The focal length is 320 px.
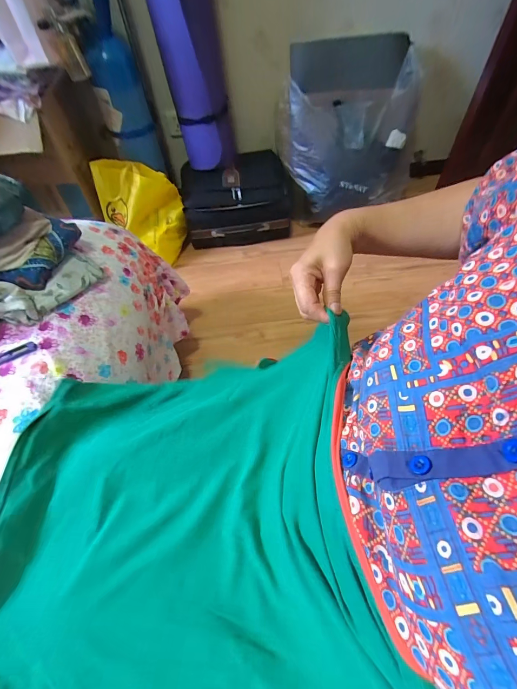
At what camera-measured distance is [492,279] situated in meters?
0.212

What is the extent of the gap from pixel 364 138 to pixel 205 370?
1060 millimetres

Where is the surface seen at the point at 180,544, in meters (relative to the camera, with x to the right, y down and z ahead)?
(-0.088, 0.225, 0.362)

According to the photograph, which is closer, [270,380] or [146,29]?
[270,380]

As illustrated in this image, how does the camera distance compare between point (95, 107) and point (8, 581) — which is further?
point (95, 107)

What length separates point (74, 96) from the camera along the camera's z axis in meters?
1.071

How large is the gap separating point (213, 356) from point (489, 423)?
3.213ft

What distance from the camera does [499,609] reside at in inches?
6.05

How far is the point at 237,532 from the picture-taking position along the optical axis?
1.185 feet

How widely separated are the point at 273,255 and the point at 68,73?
2.909 ft

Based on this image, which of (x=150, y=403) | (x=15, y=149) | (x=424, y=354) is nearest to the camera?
(x=424, y=354)

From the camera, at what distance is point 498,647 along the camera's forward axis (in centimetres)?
15.2

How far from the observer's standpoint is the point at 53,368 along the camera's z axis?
531 mm

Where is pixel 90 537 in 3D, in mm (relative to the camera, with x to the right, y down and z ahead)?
(-196, 226, 377)

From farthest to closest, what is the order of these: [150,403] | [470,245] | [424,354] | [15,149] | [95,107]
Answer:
[95,107] > [15,149] > [150,403] > [470,245] > [424,354]

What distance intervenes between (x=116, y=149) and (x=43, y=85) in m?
0.289

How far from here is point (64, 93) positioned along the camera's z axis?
3.458 feet

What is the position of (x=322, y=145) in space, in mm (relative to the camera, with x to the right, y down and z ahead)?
(253, -784, 1274)

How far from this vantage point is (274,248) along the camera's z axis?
1.416m

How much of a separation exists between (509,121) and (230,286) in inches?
45.46

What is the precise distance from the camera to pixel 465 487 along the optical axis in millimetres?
187

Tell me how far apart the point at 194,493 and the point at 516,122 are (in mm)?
1584

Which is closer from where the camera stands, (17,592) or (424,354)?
(424,354)
